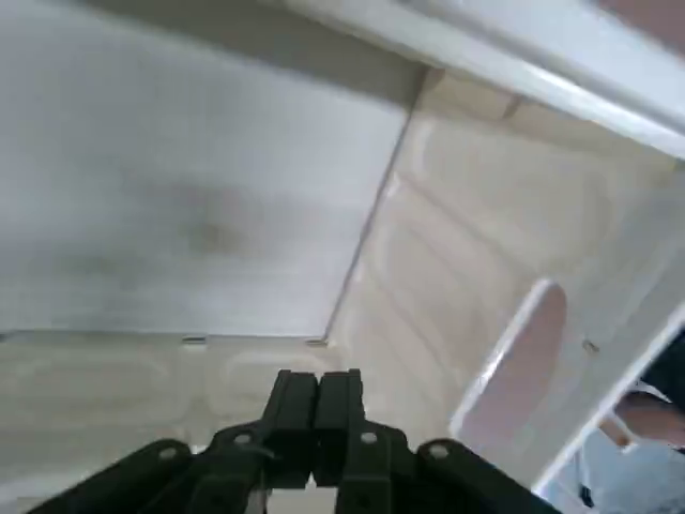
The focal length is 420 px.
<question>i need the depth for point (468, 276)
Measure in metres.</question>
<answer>Close to 0.246 metres.</answer>
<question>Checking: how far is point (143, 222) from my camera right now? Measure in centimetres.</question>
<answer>About 26.5 centimetres from the camera.</answer>
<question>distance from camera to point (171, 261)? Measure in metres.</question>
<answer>I'd estimate 0.285 metres.</answer>
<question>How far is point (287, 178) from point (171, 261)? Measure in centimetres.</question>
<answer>I get 9.8 centimetres.</answer>
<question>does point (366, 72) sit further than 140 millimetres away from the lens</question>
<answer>yep</answer>
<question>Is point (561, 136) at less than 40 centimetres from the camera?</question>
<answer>yep</answer>
